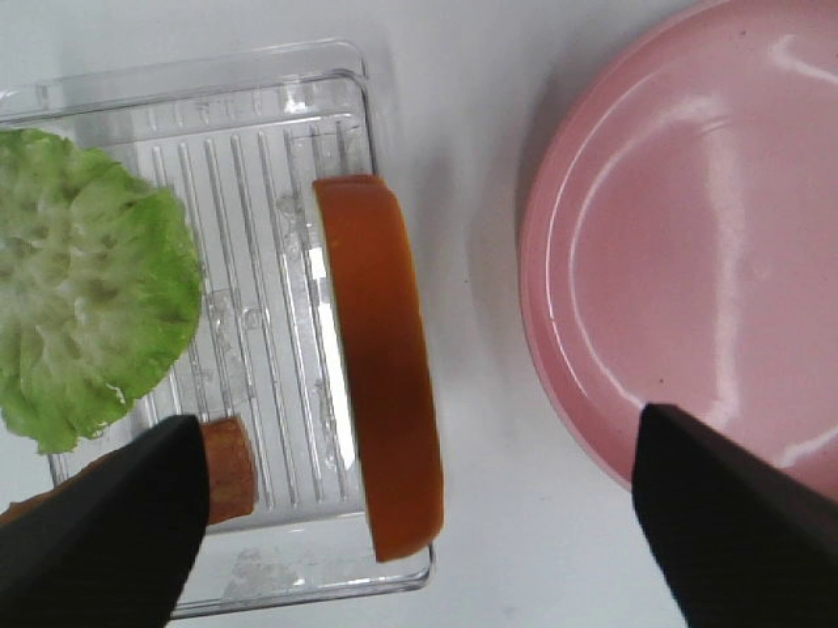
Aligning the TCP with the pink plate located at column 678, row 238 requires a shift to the right.
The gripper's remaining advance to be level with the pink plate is 6.2 inches.
